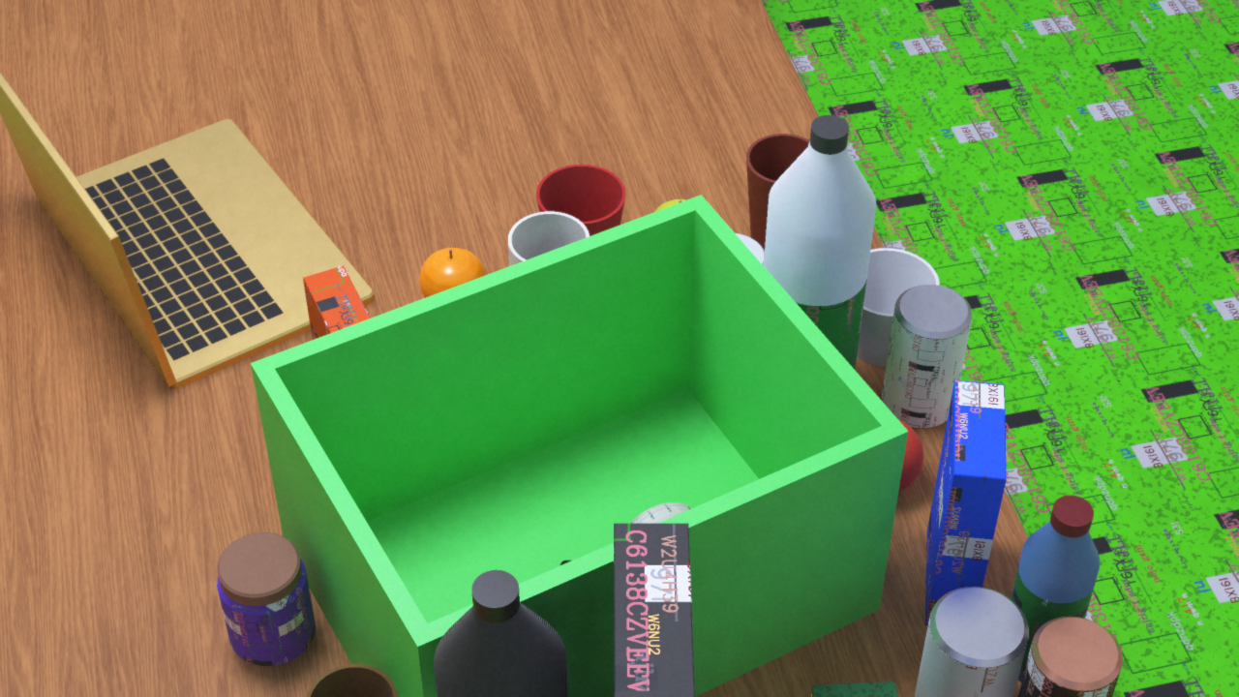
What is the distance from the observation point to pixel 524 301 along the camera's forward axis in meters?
1.61

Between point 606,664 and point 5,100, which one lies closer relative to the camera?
point 606,664

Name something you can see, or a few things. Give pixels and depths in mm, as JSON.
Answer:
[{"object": "jar", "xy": [265, 599], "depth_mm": 1532}, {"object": "box", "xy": [966, 491], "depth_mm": 1500}]

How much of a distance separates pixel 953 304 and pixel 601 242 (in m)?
0.32

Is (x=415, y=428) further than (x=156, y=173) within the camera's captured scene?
No

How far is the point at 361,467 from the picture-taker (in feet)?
5.40

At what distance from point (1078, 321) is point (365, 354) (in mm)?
1523

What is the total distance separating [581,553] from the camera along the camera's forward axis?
167.2 centimetres

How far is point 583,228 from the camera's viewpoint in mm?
1797

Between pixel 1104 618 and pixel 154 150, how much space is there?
1.28 meters

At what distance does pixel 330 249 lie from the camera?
1.92 metres

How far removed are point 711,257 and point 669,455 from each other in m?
0.20

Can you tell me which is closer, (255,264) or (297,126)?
(255,264)

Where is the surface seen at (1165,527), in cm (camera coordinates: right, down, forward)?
(70.3, 23.0, 256.7)

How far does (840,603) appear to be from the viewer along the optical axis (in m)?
1.60

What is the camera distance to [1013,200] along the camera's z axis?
3002mm

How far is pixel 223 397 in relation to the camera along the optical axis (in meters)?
1.80

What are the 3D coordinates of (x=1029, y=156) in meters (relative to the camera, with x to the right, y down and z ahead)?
(0.631, -0.296, 3.074)
